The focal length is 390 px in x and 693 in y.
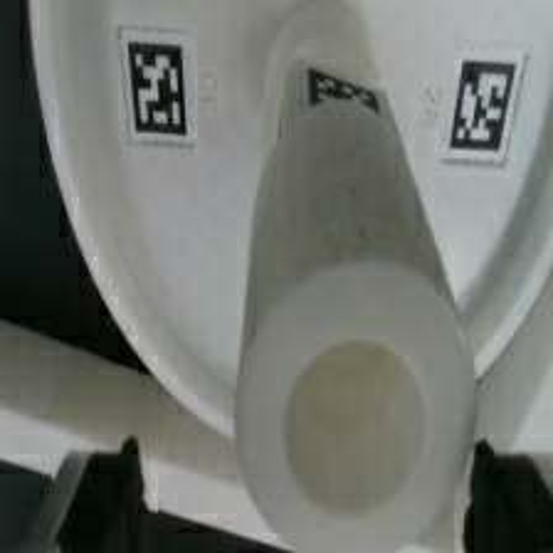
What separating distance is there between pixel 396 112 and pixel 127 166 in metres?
0.11

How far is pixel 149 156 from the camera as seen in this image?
0.16 m

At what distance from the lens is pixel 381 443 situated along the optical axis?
0.08 m

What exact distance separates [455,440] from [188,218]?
12.5 cm

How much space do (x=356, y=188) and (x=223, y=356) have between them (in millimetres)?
131

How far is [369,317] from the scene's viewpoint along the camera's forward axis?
6.3 centimetres

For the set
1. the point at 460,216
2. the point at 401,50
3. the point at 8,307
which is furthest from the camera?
the point at 8,307

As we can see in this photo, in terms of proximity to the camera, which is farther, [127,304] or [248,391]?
[127,304]

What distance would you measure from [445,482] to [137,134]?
13.4 cm

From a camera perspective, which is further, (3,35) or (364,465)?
(3,35)

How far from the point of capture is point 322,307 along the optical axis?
6.3 centimetres

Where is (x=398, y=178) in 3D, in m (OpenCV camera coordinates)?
(0.023, -0.010, 0.077)

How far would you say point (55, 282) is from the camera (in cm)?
18.5

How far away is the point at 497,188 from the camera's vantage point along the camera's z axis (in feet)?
0.54

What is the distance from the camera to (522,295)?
16.5cm

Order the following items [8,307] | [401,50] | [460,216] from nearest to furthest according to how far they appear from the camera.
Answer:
[401,50] → [460,216] → [8,307]

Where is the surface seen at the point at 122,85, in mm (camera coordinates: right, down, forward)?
(-61, -41, 152)

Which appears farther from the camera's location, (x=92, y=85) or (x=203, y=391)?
(x=203, y=391)

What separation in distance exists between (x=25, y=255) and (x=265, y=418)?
159 mm

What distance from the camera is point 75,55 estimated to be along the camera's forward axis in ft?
0.48

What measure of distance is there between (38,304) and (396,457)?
17.8 cm

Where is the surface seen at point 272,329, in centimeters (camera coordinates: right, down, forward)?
(-0.1, 0.5, 6.5)

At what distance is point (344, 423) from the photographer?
88 mm
